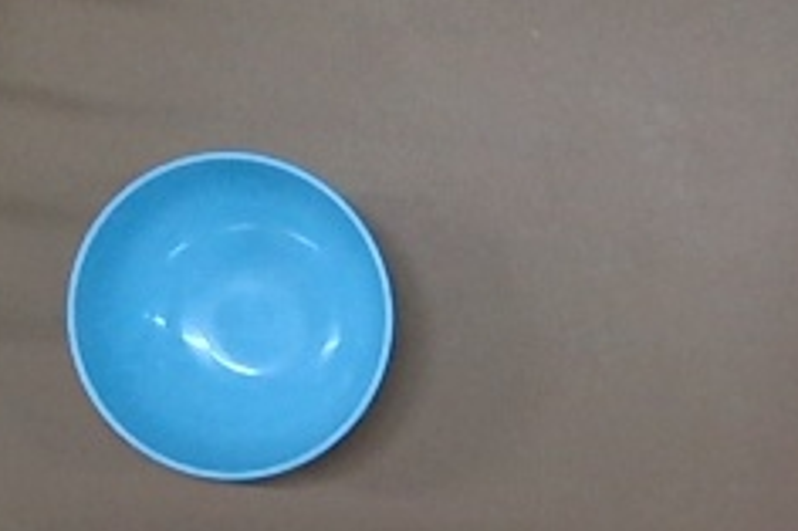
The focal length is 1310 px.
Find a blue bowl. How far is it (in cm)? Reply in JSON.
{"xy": [231, 295], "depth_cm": 57.2}
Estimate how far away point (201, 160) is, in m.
0.54
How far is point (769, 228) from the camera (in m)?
0.59
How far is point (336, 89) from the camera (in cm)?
58.3
